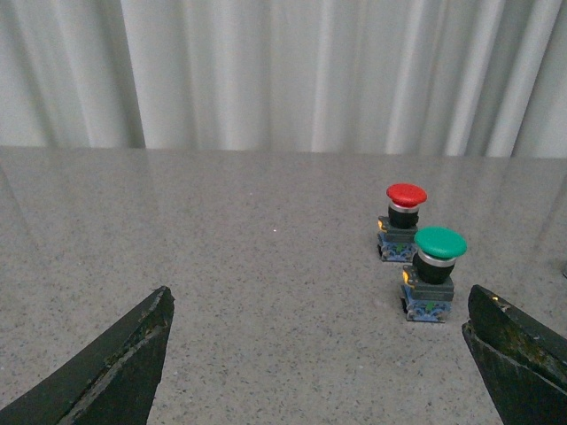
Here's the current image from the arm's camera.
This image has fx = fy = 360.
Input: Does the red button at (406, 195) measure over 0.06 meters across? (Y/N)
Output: N
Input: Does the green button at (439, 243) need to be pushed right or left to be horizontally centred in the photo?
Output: Left
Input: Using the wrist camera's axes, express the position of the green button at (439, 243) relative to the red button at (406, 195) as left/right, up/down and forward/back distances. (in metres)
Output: 0.001 meters right / 0.040 meters down / 0.071 meters back
